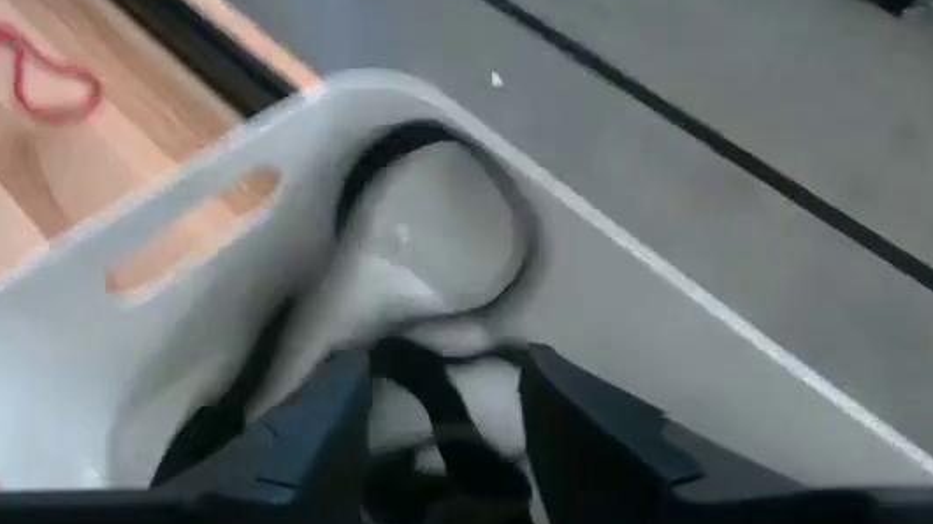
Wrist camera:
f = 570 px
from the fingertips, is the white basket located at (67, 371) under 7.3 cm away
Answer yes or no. no
